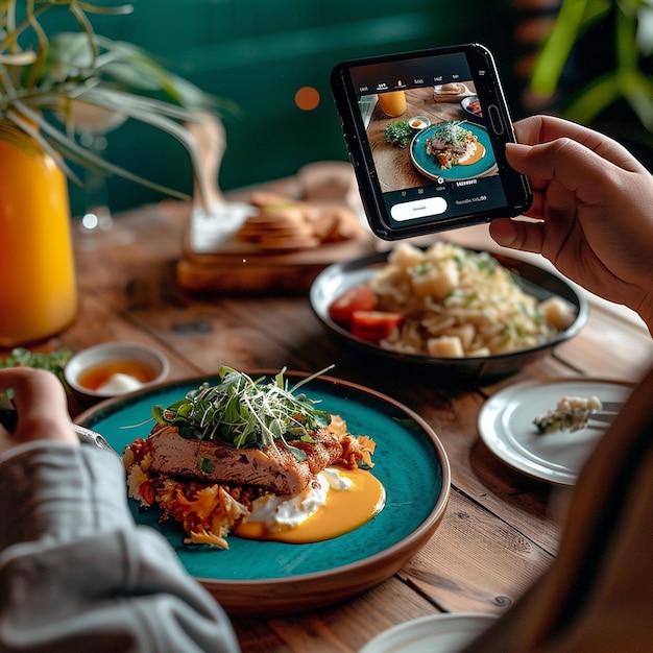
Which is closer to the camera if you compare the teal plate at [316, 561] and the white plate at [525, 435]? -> the teal plate
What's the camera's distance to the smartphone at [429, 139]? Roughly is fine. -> 40 inches
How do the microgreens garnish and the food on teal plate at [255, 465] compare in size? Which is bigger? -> the food on teal plate
